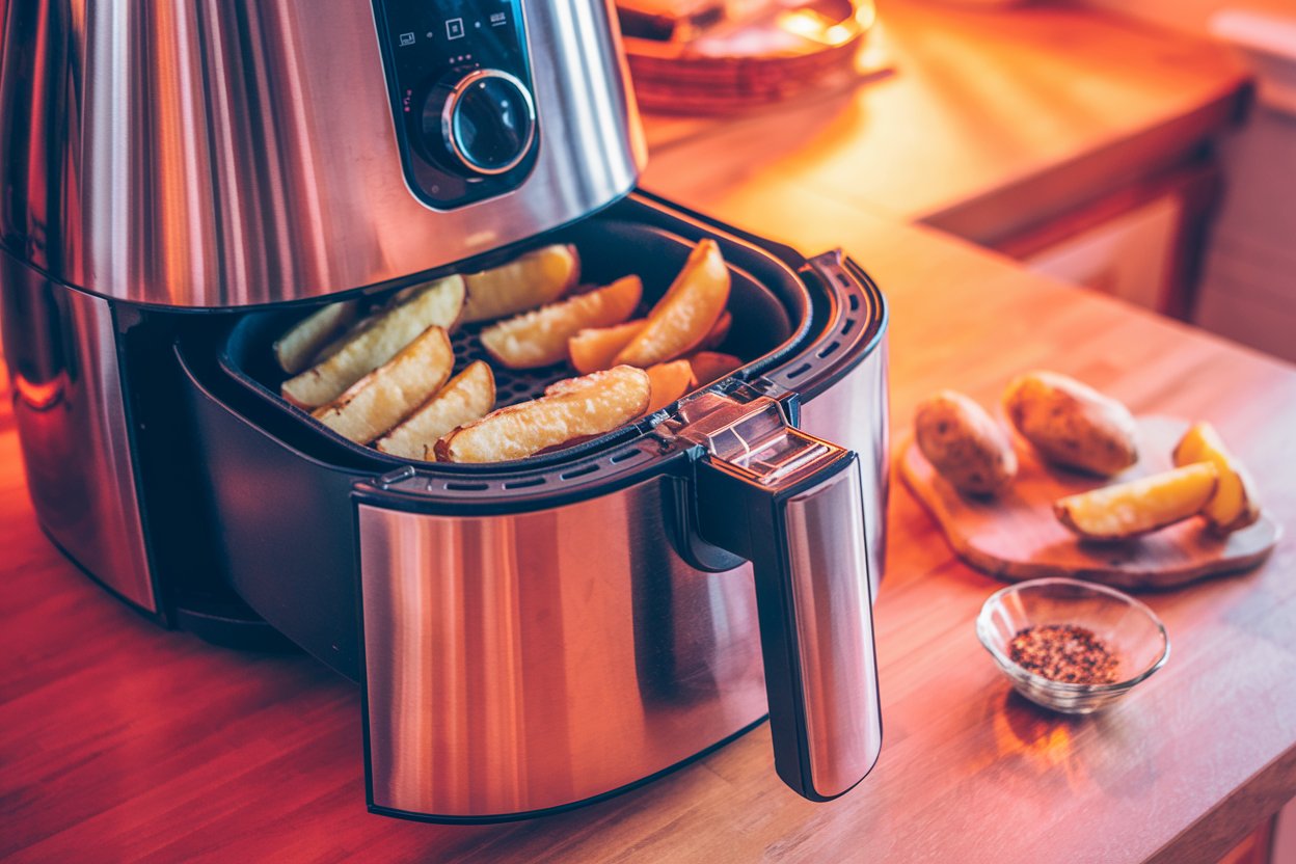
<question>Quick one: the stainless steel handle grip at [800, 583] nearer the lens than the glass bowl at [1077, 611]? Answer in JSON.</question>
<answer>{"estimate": true}</answer>
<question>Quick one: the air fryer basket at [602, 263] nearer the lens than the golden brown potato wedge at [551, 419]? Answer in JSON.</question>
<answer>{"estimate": false}</answer>
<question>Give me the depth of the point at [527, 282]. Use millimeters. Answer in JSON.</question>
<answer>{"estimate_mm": 859}</answer>
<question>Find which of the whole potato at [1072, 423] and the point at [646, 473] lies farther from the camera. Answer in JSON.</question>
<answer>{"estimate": "whole potato at [1072, 423]"}</answer>
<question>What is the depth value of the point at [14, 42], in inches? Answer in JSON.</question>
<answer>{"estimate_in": 30.3}</answer>
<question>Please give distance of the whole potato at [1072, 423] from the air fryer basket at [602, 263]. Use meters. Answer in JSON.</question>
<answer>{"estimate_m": 0.218}</answer>
